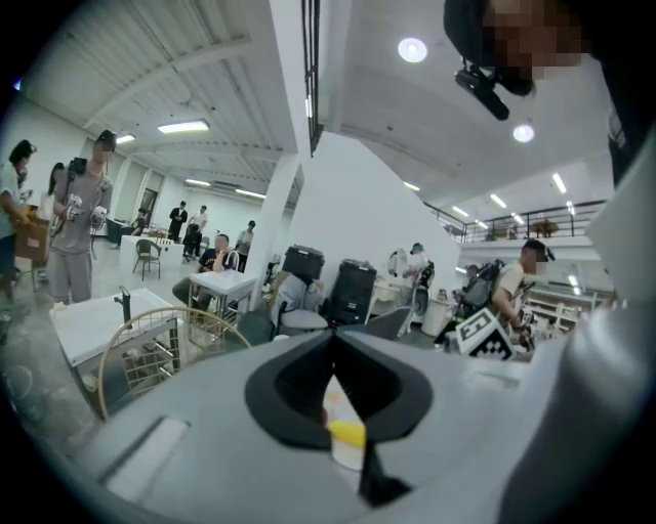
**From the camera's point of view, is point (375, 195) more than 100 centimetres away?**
Yep.

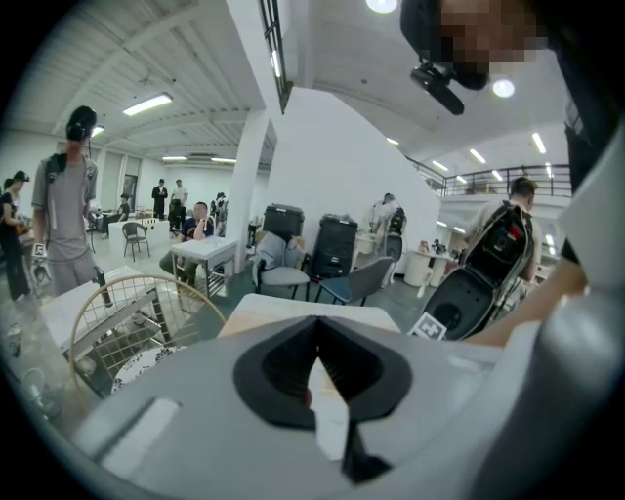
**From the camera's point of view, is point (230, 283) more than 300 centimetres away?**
Nope.

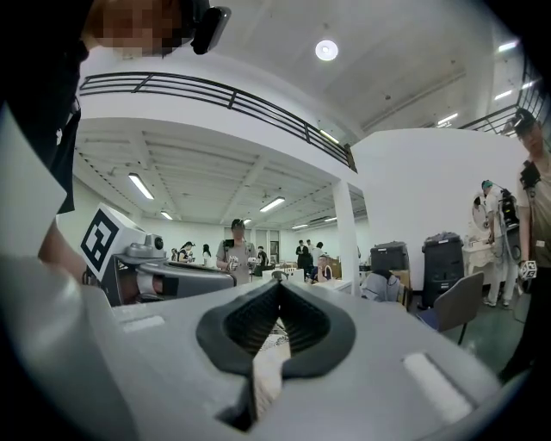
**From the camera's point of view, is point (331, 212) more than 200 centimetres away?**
Yep.

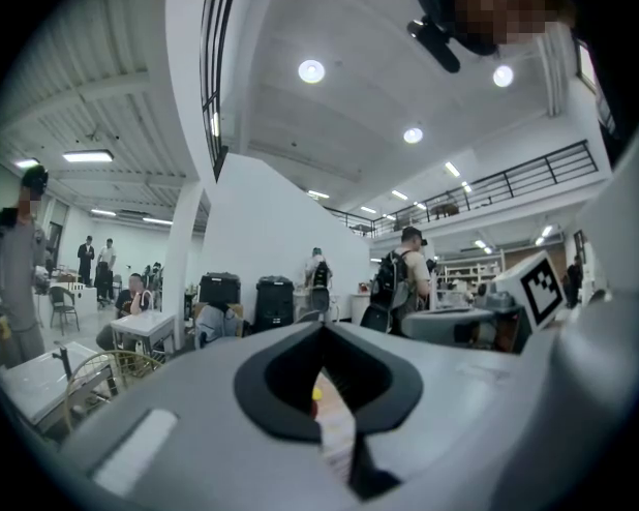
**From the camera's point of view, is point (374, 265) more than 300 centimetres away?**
Yep.

